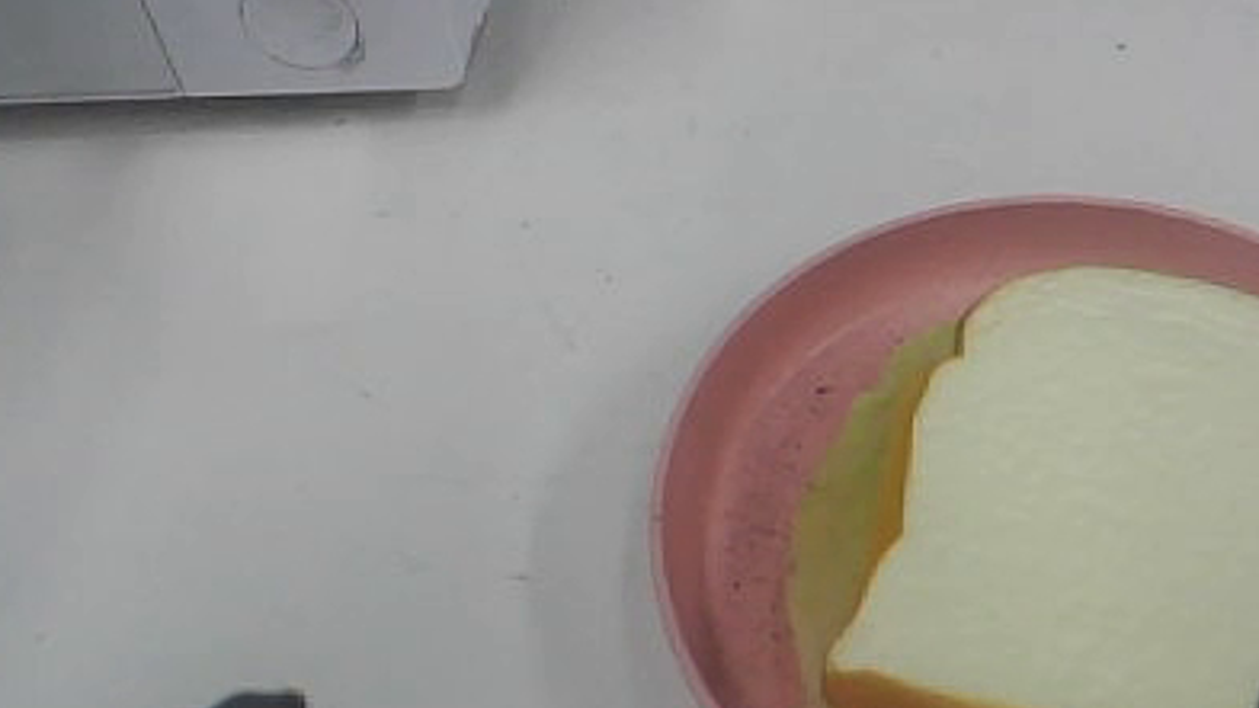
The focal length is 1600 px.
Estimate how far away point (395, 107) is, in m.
0.543
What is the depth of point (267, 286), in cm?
49.1
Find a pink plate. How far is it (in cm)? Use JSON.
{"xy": [770, 392], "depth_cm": 43.5}
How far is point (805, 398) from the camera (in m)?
0.438
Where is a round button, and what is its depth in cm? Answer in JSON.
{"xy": [302, 24], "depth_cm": 50.2}
